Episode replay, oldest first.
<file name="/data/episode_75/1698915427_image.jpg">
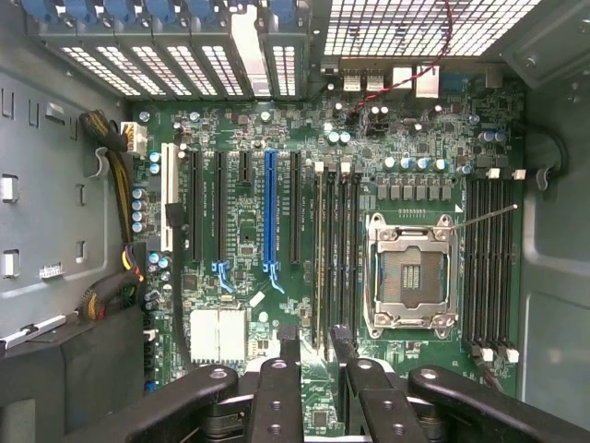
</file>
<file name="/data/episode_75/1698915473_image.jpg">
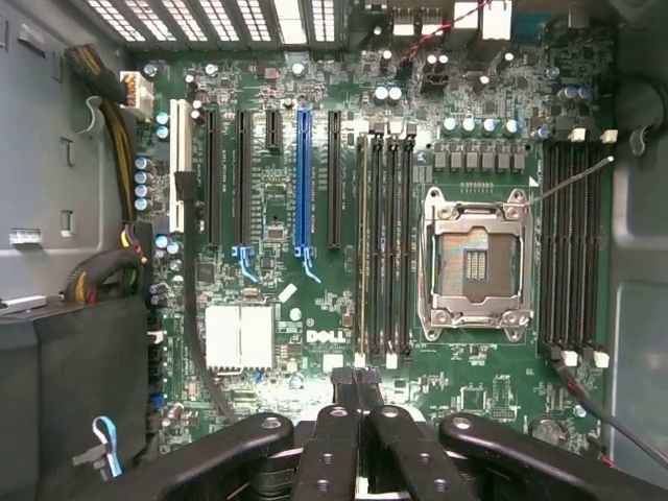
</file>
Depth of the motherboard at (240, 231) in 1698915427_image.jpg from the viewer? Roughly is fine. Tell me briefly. 30 cm.
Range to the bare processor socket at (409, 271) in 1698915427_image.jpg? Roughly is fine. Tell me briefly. About 30 cm.
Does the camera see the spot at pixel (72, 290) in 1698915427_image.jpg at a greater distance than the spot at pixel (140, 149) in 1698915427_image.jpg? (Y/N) N
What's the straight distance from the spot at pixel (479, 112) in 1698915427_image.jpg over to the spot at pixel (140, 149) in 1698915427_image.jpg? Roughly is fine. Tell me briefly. Straight line: 28 cm.
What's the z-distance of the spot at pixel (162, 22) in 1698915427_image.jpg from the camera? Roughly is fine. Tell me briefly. The depth is 19 cm.
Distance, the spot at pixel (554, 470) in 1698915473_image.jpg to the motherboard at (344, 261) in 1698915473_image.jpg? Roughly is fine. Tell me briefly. roughly 20 cm
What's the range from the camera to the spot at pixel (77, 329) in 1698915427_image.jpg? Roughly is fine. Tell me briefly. Maybe 21 cm.
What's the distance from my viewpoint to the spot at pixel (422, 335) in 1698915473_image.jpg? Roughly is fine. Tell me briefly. 28 cm or so.
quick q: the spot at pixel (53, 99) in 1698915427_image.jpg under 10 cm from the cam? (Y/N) N
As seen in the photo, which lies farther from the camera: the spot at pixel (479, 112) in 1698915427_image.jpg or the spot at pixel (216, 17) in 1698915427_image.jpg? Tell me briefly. The spot at pixel (479, 112) in 1698915427_image.jpg is the more distant one.
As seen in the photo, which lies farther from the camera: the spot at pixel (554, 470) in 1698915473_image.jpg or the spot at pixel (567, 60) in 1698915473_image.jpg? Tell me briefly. The spot at pixel (567, 60) in 1698915473_image.jpg is deeper.
